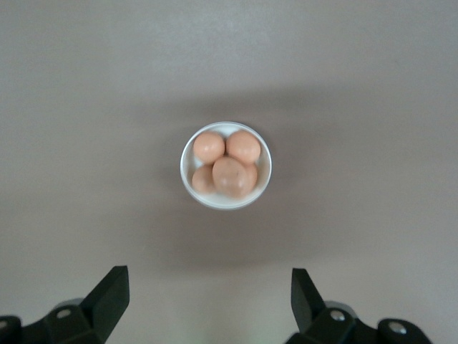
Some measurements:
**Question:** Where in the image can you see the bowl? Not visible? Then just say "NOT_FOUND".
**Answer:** (262, 187)

